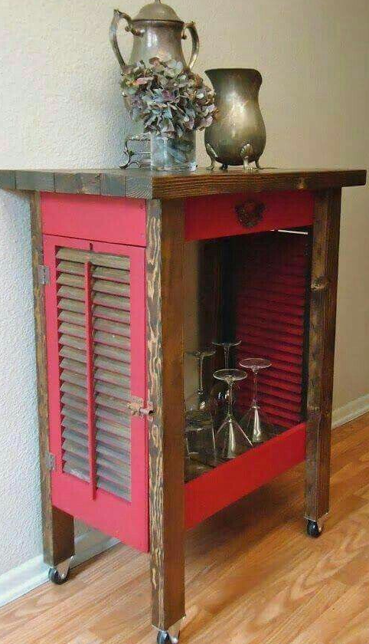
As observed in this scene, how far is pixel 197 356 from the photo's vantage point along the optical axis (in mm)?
1834

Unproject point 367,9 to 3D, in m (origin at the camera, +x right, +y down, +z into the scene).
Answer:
(0.69, -1.18, 2.62)

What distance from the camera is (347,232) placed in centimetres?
268

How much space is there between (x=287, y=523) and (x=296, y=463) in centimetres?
22

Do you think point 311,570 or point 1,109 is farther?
point 311,570

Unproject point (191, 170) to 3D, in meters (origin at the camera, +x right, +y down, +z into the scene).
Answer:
(0.01, -0.32, 1.49)

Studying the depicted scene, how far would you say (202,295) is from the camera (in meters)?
2.08

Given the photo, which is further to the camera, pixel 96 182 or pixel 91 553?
pixel 91 553

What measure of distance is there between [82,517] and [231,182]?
2.66 feet

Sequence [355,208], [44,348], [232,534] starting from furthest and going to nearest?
1. [355,208]
2. [232,534]
3. [44,348]

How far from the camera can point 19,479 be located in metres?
1.65

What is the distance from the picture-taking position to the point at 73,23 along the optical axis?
5.19ft

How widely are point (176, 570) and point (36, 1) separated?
1.25 m

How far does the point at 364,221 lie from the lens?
9.08ft

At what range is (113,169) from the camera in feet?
5.33

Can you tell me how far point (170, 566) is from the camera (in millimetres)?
1432

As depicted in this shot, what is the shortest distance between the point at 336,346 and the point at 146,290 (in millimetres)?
1552

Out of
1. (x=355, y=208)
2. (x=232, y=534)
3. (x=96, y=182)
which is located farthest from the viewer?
(x=355, y=208)

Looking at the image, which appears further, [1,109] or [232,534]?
[232,534]

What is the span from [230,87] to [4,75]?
1.74ft

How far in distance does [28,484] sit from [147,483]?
15.8 inches

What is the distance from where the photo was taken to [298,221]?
172 centimetres

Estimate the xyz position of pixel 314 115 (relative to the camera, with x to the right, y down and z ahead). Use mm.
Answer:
(454, -721, 2424)
